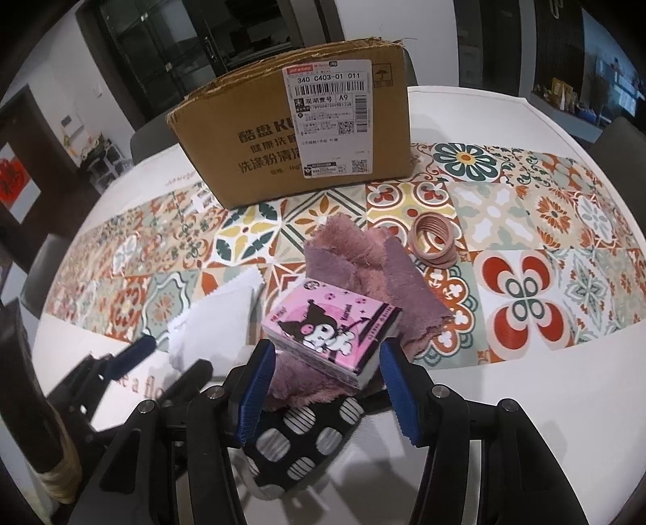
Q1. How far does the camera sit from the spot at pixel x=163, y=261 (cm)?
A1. Estimated at 28.1 centimeters.

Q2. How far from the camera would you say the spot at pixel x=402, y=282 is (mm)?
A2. Looks like 181 millimeters.

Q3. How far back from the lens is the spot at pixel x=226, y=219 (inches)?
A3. Somewhere near 11.3 inches.

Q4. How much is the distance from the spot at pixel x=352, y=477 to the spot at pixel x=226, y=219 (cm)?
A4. Somewhere around 29.7 centimeters.

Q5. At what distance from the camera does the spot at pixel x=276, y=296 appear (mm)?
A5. Maybe 213 millimeters.

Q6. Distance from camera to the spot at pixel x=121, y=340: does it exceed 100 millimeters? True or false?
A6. True

